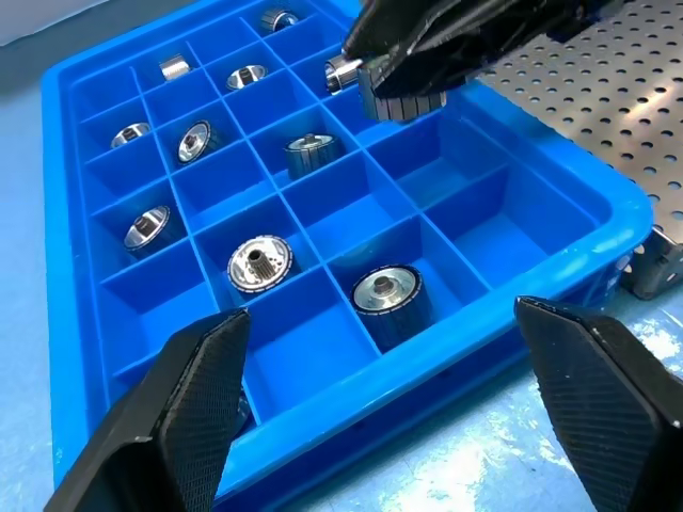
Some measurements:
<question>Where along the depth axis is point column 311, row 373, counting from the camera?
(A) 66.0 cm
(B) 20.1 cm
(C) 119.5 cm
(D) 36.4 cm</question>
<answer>(B)</answer>
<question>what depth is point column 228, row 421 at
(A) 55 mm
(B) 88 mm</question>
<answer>(B)</answer>
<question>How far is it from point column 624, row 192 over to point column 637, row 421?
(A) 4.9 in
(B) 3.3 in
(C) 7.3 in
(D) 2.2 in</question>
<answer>(A)</answer>
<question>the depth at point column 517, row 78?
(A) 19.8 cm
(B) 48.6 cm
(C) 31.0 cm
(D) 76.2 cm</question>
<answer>(C)</answer>
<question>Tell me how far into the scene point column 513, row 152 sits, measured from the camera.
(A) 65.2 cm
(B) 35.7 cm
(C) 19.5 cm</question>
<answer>(C)</answer>
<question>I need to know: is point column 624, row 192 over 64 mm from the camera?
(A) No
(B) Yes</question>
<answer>(B)</answer>
